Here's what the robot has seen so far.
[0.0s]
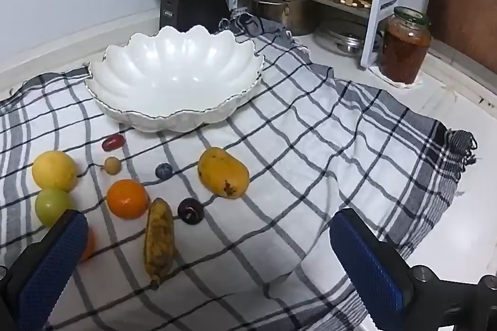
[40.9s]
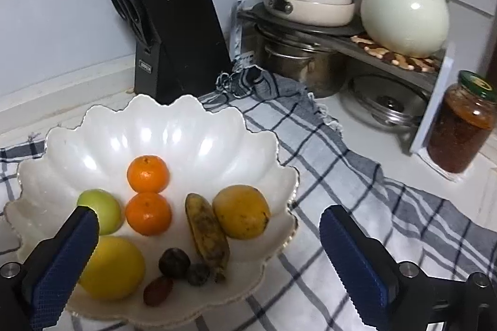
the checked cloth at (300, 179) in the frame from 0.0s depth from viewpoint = 348 mm
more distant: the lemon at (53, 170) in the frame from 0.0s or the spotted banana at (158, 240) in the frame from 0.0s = the lemon
